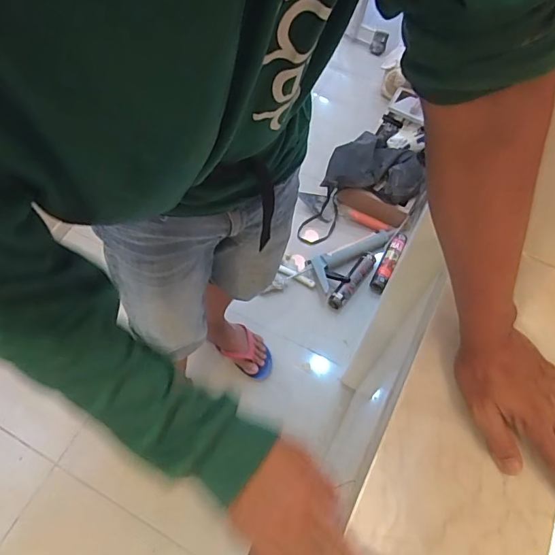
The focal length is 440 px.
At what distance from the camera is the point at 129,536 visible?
110.1cm

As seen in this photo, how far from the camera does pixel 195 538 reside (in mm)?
1095

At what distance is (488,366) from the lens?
42.3 centimetres

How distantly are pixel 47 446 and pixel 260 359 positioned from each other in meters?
0.62

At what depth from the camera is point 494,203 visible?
349mm

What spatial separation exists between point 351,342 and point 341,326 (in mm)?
62

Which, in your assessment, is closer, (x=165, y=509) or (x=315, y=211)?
(x=165, y=509)

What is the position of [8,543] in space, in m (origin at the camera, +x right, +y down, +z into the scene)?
(-0.650, 0.643, 1.067)

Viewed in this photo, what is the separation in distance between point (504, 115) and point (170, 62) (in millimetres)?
231

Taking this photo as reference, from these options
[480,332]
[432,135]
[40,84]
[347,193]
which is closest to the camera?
[40,84]

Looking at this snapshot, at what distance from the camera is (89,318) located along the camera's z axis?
36.4 centimetres

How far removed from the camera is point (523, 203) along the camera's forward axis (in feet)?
1.17

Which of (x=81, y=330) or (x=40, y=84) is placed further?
(x=81, y=330)

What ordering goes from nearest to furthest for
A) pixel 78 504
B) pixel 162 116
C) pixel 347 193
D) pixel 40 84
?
pixel 40 84 < pixel 162 116 < pixel 78 504 < pixel 347 193

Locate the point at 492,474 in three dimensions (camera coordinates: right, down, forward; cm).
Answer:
(20.5, 18.7, 42.0)

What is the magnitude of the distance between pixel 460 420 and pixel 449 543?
0.359 ft

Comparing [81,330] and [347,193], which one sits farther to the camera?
[347,193]

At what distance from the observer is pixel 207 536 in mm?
1097

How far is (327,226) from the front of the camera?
4.997 feet

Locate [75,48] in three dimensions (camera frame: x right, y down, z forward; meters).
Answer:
(-0.099, -0.113, 0.218)

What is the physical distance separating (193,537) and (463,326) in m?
0.97

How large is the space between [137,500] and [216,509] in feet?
0.69

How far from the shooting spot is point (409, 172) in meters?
1.41
